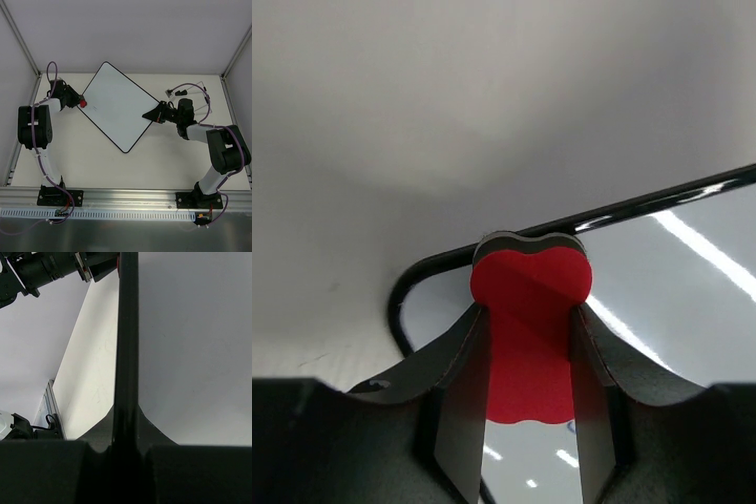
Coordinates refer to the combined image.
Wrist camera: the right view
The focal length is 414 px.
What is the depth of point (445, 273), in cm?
15.9
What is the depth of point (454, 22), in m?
0.145
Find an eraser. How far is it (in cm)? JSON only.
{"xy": [530, 315], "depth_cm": 12.9}
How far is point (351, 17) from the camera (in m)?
0.125
